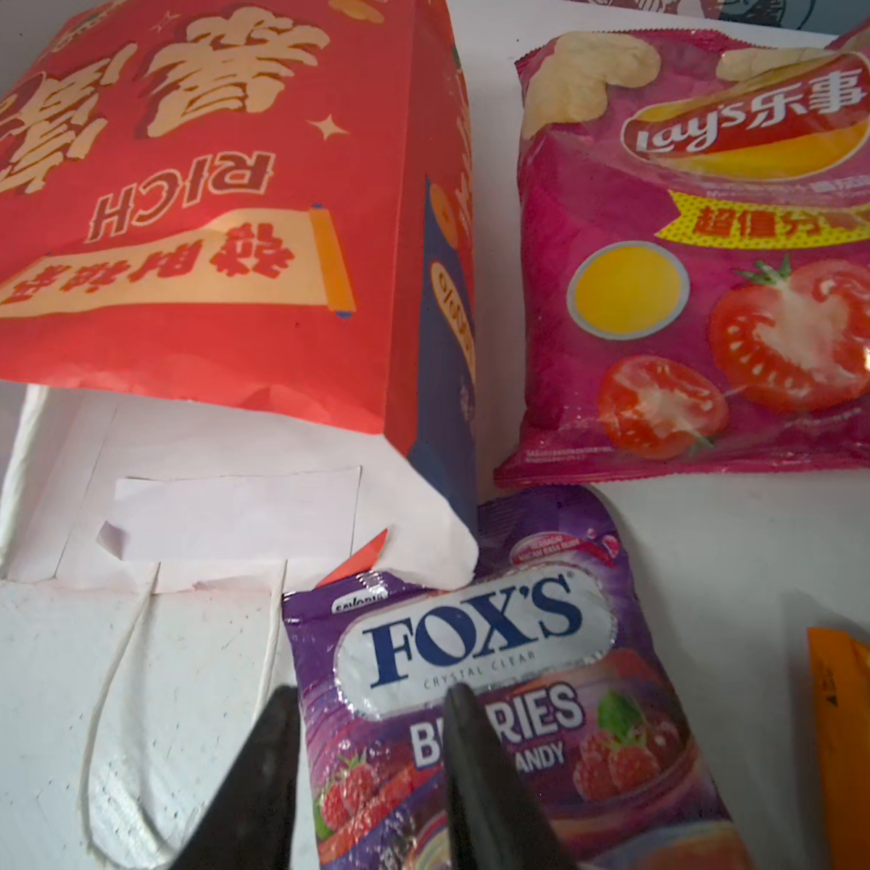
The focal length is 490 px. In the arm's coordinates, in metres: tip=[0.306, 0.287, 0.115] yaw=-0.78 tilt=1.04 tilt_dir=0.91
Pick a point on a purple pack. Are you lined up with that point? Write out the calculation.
Purple pack: pixel (489, 677)
Spot straight below the gripper: (412, 725)
Error right in the image ≈ 0.025 m
Error up in the image ≈ 0.012 m
Image right, in the arm's axes = (cos(yaw), sin(yaw)) = (cos(-0.78), sin(-0.78)) = (0.711, -0.703)
Image up, in the arm's axes = (-sin(yaw), cos(yaw)) = (0.703, 0.711)
Move = error right · image right + error up · image up = 0.025 · (0.711, -0.703) + 0.012 · (0.703, 0.711) = (0.026, -0.009) m
Target = tip + move = (0.306, 0.287) + (0.026, -0.009) = (0.332, 0.278) m
Distance to move = √(0.026² + (-0.009)²) = 0.028 m
Lined up (within 0.02 m)? 0.028 ≥ 0.02, so no
